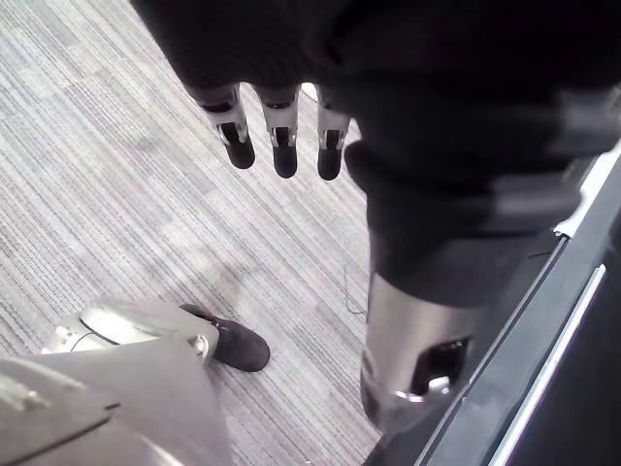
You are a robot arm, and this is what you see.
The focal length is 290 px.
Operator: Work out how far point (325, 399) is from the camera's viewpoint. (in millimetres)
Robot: 536 millimetres
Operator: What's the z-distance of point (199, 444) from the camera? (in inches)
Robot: 5.9 inches
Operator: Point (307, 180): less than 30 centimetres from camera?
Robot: no
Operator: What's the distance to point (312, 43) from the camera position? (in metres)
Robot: 0.060 metres
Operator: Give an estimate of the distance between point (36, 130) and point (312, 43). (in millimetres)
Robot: 748 millimetres
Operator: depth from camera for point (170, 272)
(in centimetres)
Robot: 54.3 centimetres
